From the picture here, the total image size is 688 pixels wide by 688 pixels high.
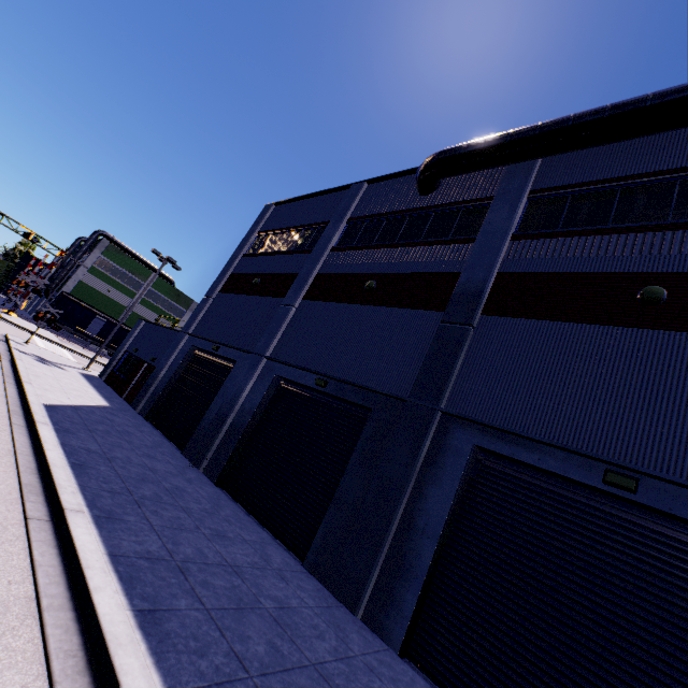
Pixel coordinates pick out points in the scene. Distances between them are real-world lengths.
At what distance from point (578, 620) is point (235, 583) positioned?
601cm

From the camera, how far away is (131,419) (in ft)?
51.4

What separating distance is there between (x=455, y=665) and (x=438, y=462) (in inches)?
145

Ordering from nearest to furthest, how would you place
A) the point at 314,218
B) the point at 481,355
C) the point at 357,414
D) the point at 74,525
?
the point at 74,525 < the point at 481,355 < the point at 357,414 < the point at 314,218

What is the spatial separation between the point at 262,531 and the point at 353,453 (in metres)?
3.39

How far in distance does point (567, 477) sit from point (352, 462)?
16.6ft

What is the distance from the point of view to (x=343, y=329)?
12609 millimetres

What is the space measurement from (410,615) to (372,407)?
15.8ft

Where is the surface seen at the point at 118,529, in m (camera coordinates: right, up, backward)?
(-3.95, -3.26, -6.04)

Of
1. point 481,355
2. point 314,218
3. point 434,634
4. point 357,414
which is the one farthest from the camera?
point 314,218

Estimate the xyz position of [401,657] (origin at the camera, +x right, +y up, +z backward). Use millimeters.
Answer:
(1140, -6209, -6816)

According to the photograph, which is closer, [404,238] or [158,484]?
[158,484]

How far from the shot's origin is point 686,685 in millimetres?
4984

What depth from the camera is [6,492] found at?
19.5 feet

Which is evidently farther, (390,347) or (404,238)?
(404,238)

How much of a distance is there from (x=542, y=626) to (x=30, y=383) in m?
17.0

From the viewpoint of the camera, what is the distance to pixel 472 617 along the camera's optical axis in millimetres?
6703

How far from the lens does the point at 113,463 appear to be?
9.04m

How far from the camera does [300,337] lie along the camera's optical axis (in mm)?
13844

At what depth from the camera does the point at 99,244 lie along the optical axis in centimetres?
5100

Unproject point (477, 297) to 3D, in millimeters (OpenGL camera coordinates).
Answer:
(3799, 1328, -9766)

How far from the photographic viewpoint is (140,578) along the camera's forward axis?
5020 millimetres

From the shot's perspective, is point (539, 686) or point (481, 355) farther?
point (481, 355)
